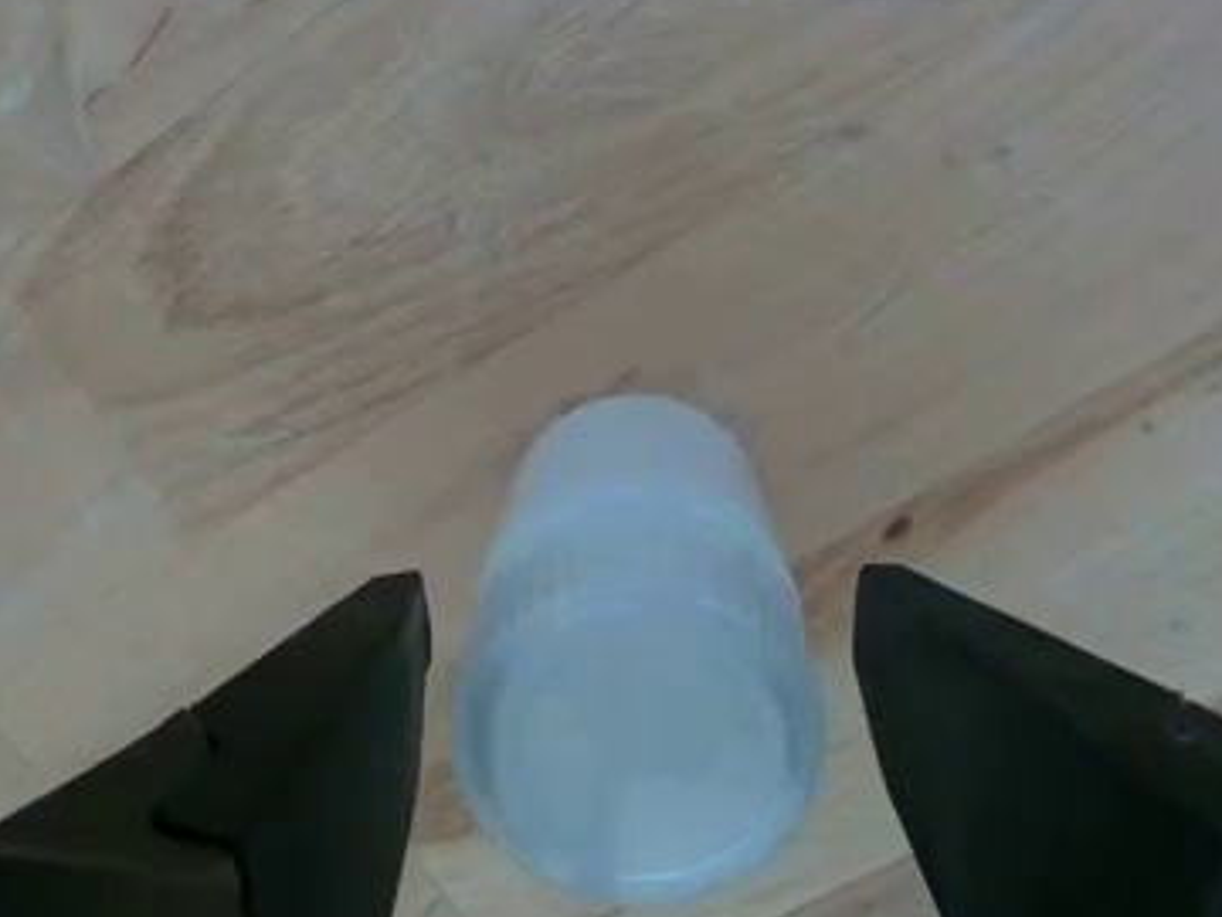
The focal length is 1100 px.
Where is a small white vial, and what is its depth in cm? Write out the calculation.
Location: (636, 657)
Edges: (470, 648), (809, 648)
Apparent size = 809 - 470 = 339 px
Physical size ≈ 3.2 cm
Distance = focal length × physical size / apparent size = 1100 × 3.2 / 339 = 10.4 cm
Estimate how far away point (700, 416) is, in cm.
15.2
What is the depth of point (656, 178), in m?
0.145
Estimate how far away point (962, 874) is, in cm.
8.5
